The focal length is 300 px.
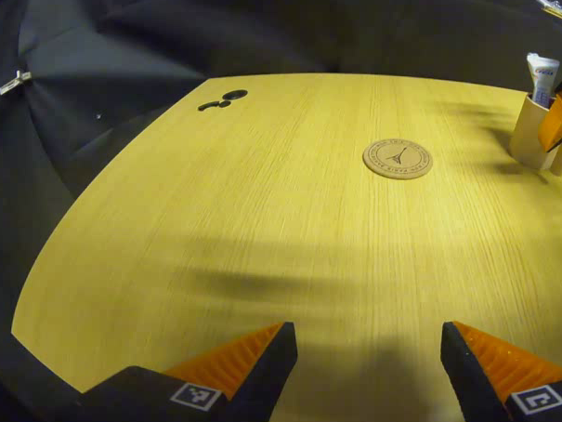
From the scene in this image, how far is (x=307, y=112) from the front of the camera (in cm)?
48.6

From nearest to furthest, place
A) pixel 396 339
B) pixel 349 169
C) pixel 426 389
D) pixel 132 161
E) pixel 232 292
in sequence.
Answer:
pixel 426 389, pixel 396 339, pixel 232 292, pixel 349 169, pixel 132 161

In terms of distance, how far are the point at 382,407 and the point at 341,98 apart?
0.53m

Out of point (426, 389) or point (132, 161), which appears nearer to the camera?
point (426, 389)

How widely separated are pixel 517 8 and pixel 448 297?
635 millimetres

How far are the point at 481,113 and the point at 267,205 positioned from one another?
424 millimetres

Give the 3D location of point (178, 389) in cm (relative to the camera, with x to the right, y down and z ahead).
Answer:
(-4.2, 6.8, 8.2)

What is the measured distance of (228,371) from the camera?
4.10 inches

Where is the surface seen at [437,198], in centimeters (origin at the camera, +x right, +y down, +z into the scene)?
(17.1, -1.5, 29.4)

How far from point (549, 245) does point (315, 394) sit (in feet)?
0.91

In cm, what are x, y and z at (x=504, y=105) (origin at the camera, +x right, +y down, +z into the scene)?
(43.5, -24.8, 43.7)

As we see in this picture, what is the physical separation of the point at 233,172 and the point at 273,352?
0.30m

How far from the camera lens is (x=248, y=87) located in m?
0.61

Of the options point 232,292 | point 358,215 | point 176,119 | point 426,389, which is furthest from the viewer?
point 176,119

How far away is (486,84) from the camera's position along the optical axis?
1.644 feet

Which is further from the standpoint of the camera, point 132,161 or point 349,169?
point 132,161

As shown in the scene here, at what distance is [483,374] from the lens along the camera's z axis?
77 mm

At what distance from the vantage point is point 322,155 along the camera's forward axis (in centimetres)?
38.4

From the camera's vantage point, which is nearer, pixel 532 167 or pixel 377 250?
pixel 377 250

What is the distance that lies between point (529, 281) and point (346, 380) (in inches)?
7.59

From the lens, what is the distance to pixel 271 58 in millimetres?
608

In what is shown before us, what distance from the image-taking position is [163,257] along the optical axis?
0.965 feet

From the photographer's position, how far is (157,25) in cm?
51.7
